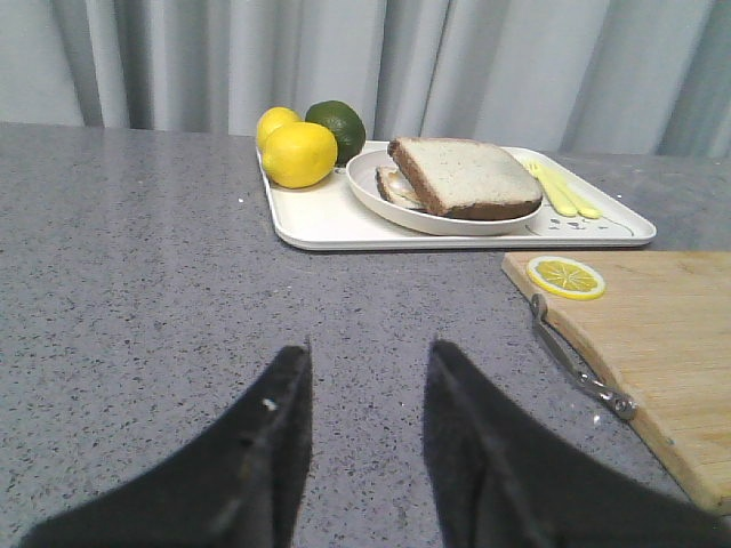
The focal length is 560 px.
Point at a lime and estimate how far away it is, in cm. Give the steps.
Pixel: (334, 114)
Edges: (321, 103), (357, 153)
Apparent size = √((357 − 321)² + (153 − 103)²) = 62 px
Real size ≈ 6.8 cm
Distance = focal length × real size / apparent size = 560 × 6.8 / 62 = 61.4 cm
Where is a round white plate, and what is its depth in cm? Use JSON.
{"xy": [361, 168], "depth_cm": 59.7}
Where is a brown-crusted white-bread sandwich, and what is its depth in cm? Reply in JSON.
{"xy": [460, 177], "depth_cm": 51.0}
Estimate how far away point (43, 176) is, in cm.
52.3
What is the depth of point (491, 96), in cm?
80.1
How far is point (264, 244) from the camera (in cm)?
45.5
